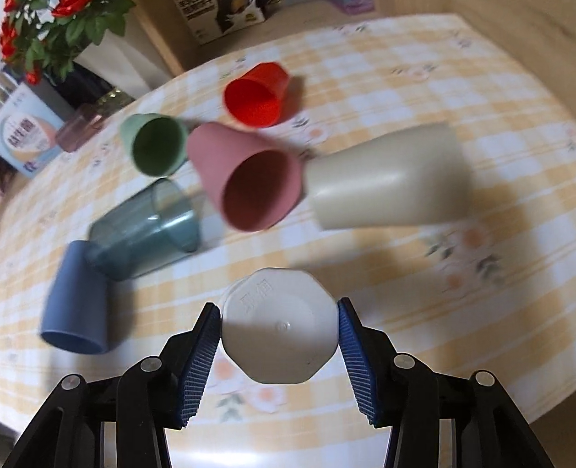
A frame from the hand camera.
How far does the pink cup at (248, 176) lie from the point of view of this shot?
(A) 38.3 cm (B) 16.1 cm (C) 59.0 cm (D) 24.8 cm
(D) 24.8 cm
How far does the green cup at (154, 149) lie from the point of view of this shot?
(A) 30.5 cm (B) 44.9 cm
(A) 30.5 cm
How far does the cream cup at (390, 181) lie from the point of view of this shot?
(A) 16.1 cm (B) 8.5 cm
(A) 16.1 cm
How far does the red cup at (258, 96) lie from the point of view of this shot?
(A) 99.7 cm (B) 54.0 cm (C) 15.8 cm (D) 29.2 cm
(D) 29.2 cm
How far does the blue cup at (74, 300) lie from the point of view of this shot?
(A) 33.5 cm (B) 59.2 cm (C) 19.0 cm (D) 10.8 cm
(C) 19.0 cm
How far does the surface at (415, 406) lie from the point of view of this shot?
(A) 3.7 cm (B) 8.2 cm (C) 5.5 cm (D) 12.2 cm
(C) 5.5 cm
